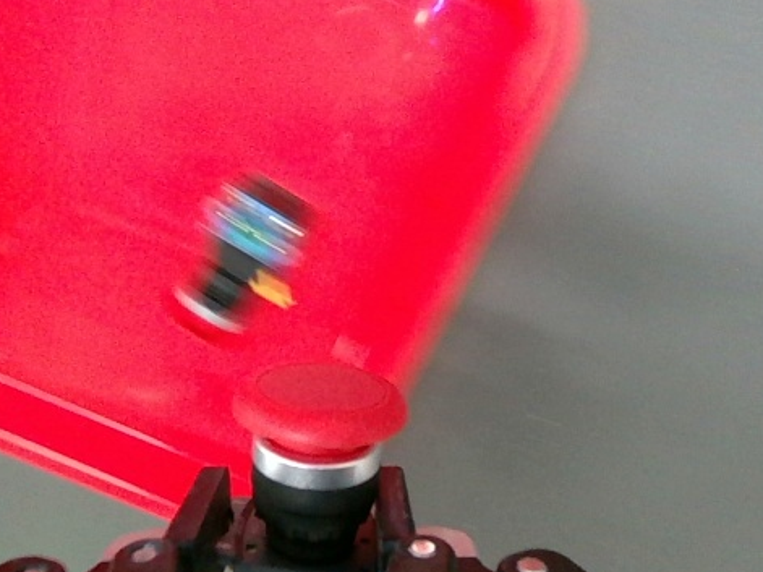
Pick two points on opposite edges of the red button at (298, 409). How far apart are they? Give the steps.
True size ≈ 3.9 cm
Opposite edges: (237, 413), (406, 404)
Apparent size = √((406 − 237)² + (413 − 404)²) = 169 px
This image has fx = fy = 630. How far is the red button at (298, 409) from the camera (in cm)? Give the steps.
Depth = focal length × true size / apparent size = 630 × 3.9 / 169 = 14.5 cm
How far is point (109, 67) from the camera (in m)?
0.280
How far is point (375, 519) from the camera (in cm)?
14.3
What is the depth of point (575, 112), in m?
0.258
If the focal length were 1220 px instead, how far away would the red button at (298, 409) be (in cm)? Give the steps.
Depth = focal length × true size / apparent size = 1220 × 3.9 / 169 = 28.2 cm
